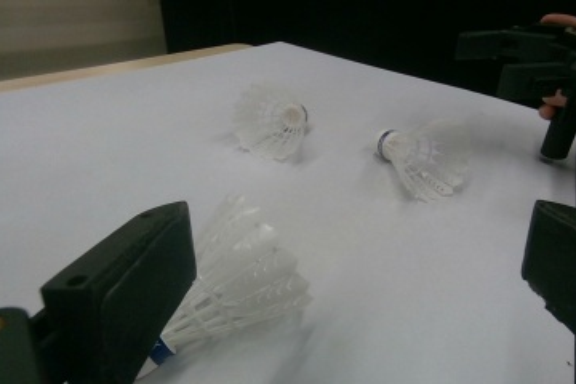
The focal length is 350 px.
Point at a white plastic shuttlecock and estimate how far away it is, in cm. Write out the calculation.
Pixel: (428, 152)
Opposite edges: (396, 168), (470, 153)
Span in pixels = sqrt((470 - 396)^2 + (168 - 153)^2) = 76 px
True span: about 5.9 cm
Distance from the camera = focal length * true span / span in pixels = 350 * 5.9 / 76 = 27.2 cm
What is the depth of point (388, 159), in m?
0.307
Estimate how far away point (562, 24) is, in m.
0.307
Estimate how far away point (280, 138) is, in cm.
32.1
